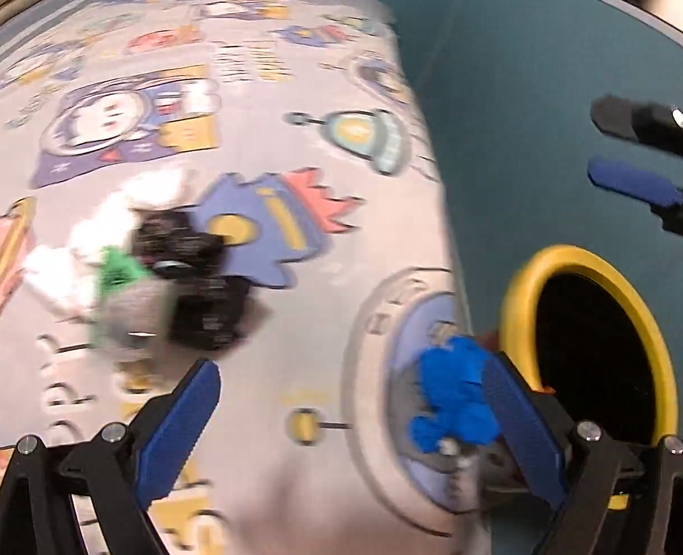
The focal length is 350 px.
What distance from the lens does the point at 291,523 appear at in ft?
0.60

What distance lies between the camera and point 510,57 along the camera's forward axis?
785 millimetres

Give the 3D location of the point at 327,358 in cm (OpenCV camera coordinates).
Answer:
(-1.0, 6.1, 25.7)

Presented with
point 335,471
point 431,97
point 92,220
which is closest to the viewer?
point 335,471

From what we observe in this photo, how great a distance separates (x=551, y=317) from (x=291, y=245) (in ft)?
1.03

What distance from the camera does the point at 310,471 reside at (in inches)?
8.14

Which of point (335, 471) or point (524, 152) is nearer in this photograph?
point (335, 471)

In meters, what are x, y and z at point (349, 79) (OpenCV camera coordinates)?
(0.013, -0.337, 0.525)

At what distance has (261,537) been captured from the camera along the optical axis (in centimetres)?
17.3

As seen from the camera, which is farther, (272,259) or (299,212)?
(299,212)

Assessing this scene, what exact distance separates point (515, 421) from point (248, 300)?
0.715 ft

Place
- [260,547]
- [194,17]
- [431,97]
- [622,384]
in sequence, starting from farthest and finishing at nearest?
[431,97] > [194,17] > [622,384] > [260,547]

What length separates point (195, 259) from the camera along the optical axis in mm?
255

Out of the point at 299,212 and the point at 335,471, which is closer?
the point at 335,471

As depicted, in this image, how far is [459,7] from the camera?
3.708 ft

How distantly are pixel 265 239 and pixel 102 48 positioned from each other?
629mm

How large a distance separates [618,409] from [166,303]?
48.3cm

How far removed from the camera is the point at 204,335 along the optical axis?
23.1cm

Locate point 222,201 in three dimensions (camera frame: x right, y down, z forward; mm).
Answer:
(-118, -74, 323)

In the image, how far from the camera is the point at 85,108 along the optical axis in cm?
36.1

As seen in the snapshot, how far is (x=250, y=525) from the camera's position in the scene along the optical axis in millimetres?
176

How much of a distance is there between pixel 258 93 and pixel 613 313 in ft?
1.83

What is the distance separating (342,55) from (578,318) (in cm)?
61.3
